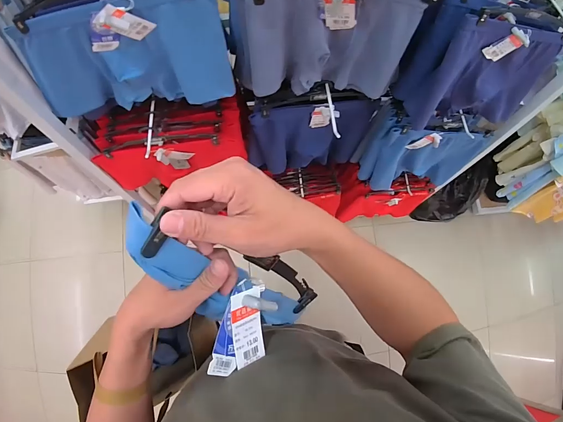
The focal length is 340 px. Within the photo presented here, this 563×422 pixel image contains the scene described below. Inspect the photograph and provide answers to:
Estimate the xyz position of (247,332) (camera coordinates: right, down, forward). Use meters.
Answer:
(-0.038, 0.136, 0.357)

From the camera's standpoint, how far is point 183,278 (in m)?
0.287

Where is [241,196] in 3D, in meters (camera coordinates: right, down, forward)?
(-0.029, -0.011, 0.244)

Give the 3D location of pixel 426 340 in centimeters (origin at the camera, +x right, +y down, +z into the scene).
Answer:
(15.4, 13.3, 31.1)

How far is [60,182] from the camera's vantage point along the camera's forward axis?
886 millimetres

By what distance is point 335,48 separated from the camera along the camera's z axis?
555mm

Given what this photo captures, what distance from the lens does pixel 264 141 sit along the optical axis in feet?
2.901

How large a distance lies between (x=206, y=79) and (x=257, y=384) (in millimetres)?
494

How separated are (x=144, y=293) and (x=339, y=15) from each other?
47.8 cm

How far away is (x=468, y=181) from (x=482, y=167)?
91 millimetres

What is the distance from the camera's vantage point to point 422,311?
30.1 cm

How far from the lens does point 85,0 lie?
0.369 m

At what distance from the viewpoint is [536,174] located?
0.922 m

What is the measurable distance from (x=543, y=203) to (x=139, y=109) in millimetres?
1373

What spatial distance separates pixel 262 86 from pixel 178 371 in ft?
1.894

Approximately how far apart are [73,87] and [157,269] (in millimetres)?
473

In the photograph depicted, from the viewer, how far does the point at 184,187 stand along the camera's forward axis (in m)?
0.245

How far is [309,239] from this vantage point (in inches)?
10.76
